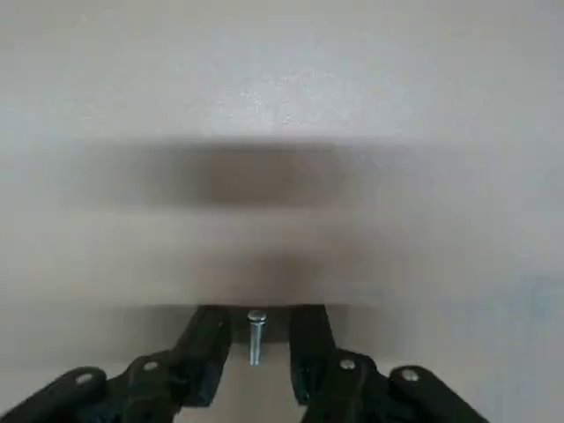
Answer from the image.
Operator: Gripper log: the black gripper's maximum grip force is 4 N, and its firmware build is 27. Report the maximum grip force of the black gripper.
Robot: The black gripper's maximum grip force is 4 N.
Operator: How far does the camera sit from the point located at (255, 336)? A rough figure will do.
Robot: 16 cm.
Operator: Say the depth of the spot at pixel (178, 256). A rough figure will do.
Robot: 16 cm.
Operator: how far the point located at (255, 336) from the spot at pixel (178, 256)
A rough figure will do.
Robot: 5 cm.
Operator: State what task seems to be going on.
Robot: Gripping a small metal fastener
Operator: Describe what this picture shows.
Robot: A black two-fingered gripper is positioned around a small silver metal fastener, with a plain pale surface behind it.
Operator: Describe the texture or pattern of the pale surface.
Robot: Plain, with blurry shadows
